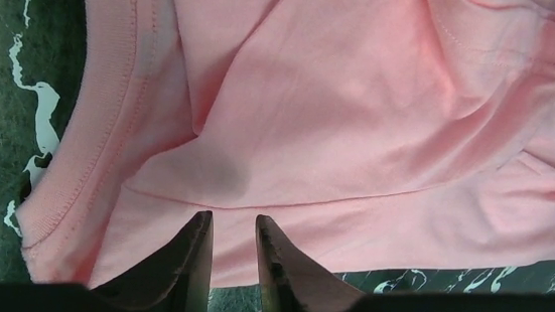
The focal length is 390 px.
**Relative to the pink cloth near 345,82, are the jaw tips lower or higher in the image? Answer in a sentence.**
In the image, the jaw tips appear lower than the pink cloth near 345,82.

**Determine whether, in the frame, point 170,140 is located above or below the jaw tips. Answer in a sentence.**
Point 170,140 appears above the jaw tips in the frame.

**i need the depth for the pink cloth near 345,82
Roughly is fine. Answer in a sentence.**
The pink cloth near 345,82 sits about 16 centimeters away.

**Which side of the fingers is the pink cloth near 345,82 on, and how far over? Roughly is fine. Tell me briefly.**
Best guess: 5 centimeters to the right.

